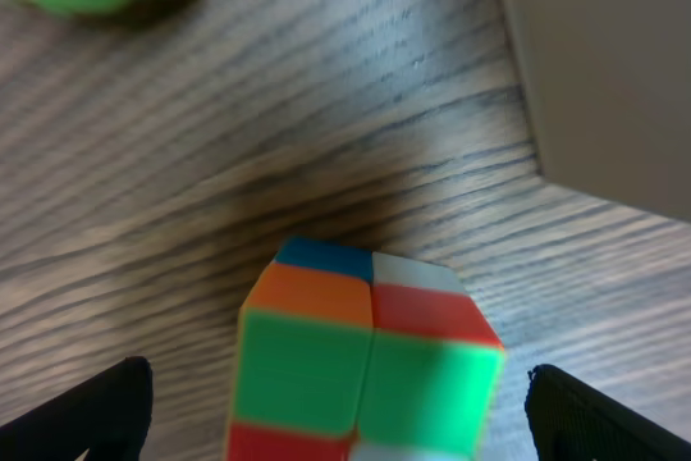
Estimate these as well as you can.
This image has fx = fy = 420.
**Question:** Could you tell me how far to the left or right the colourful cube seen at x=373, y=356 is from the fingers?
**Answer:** Right 7mm

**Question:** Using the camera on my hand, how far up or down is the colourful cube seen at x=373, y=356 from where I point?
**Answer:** Up 18mm

